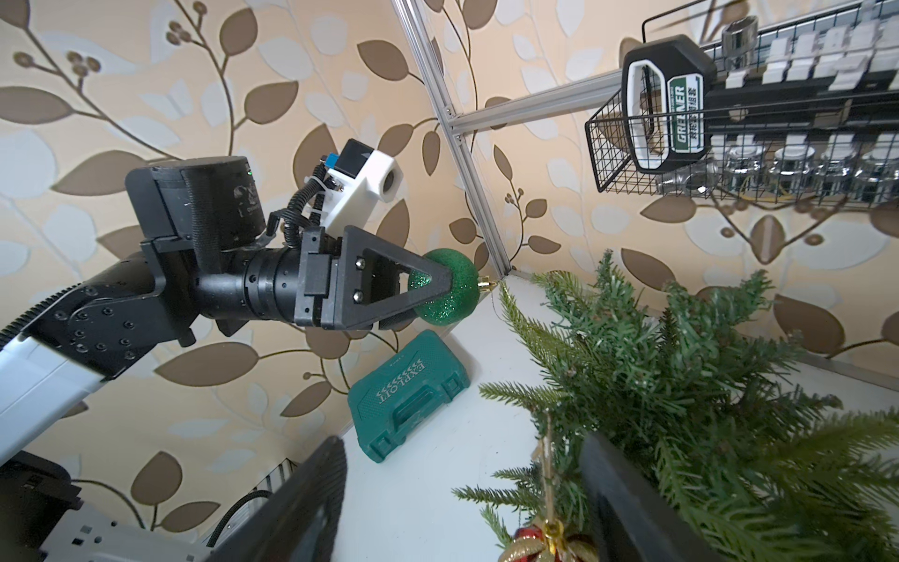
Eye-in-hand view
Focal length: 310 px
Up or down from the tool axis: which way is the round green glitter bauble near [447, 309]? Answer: For pointing at the round green glitter bauble near [447, 309], the required vertical shift in the tool frame is down.
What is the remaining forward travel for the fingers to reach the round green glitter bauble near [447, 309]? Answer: The round green glitter bauble near [447, 309] is 13.2 cm ahead.
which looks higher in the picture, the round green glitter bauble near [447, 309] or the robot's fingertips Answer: The round green glitter bauble near [447, 309] is higher in the picture.
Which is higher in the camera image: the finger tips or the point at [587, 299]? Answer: In the camera image, the point at [587, 299] appears higher than the finger tips.
